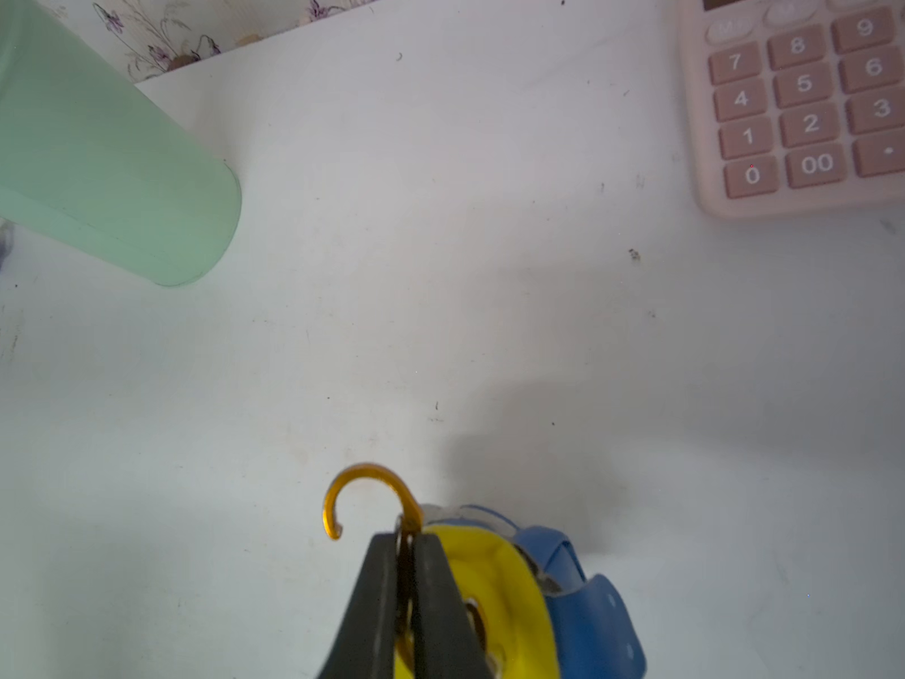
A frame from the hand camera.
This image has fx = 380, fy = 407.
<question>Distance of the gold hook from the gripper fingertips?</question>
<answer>The fingertips are 1.3 centimetres from the gold hook.</answer>
